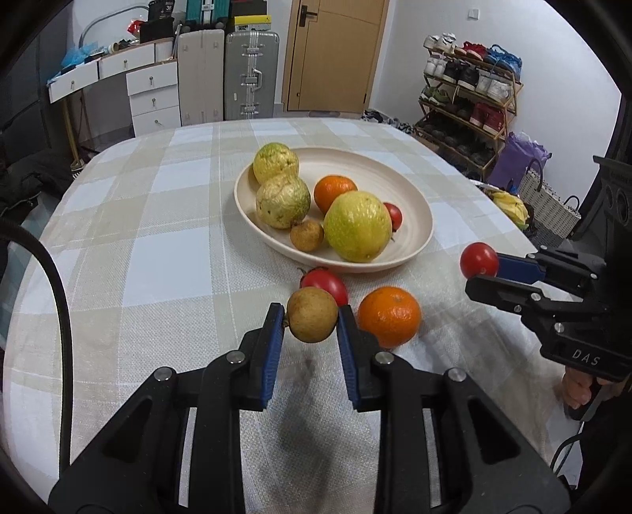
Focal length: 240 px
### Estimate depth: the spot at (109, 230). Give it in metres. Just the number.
0.221

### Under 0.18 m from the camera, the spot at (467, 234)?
No.

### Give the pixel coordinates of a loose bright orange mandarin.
(389, 316)

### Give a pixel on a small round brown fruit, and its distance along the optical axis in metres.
(311, 314), 0.116 m

